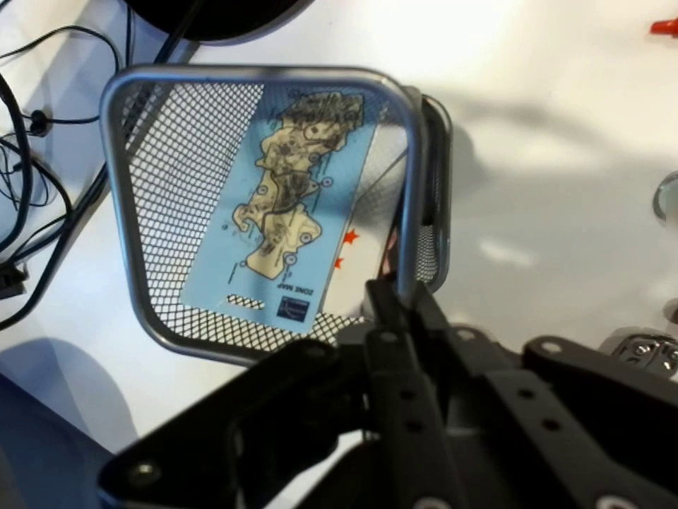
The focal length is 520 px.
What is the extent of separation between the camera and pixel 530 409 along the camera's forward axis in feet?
0.313

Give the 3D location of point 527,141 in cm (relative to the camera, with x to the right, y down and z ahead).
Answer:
(11.4, -6.9, 32.7)

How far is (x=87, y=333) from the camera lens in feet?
1.519

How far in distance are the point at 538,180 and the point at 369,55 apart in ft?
0.434

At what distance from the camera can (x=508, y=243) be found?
1.138 feet

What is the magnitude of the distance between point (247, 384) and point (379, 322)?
0.047 metres

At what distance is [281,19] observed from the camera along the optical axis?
34.1 centimetres

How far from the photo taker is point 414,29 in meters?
0.325

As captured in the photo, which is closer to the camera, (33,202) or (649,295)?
(649,295)

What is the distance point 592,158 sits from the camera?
0.321 metres

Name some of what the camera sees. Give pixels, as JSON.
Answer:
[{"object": "blue packet", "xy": [285, 211]}]

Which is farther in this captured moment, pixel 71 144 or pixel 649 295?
pixel 71 144

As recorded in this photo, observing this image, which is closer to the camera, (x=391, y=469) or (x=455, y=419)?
(x=391, y=469)

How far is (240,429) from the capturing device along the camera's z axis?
94 mm

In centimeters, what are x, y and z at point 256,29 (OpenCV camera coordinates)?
(-5.5, -14.8, 34.0)

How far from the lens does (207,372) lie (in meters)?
0.441

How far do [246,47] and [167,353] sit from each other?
0.262m

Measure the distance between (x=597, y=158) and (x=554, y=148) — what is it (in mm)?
24
